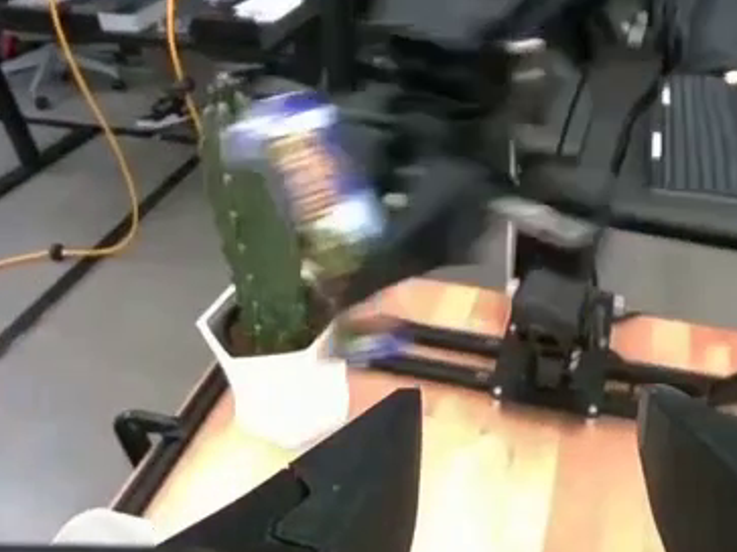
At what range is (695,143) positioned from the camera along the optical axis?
1.006 metres

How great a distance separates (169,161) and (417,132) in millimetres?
2983

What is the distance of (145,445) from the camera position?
0.738m

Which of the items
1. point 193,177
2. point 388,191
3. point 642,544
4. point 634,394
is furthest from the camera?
point 193,177

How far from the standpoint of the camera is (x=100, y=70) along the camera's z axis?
3.779m

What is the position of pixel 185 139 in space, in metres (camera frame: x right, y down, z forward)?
(-0.851, -0.646, 3.266)

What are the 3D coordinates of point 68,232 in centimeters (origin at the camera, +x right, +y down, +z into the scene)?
(-115.1, -16.6, 270.9)

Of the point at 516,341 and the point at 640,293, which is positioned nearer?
the point at 516,341

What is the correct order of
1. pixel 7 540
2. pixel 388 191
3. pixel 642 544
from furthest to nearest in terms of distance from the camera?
1. pixel 7 540
2. pixel 642 544
3. pixel 388 191

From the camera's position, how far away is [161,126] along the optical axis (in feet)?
10.756

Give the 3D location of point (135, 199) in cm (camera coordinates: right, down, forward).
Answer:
(-95.5, -31.3, 287.7)

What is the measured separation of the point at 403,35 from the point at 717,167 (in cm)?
83.8

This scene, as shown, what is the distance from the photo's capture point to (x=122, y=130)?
3376 millimetres

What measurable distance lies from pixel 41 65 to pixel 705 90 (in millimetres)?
3675

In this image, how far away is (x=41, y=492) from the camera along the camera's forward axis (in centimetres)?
175.2

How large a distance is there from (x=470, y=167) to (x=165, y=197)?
271.3cm

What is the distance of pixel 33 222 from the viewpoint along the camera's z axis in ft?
9.121

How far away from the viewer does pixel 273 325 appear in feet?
2.120

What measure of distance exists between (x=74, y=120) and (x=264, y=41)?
6.322 feet

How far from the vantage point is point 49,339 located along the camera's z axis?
7.285 ft

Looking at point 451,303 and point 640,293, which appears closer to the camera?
point 451,303

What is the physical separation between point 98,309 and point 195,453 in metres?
1.764

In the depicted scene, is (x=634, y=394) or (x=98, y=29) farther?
(x=98, y=29)
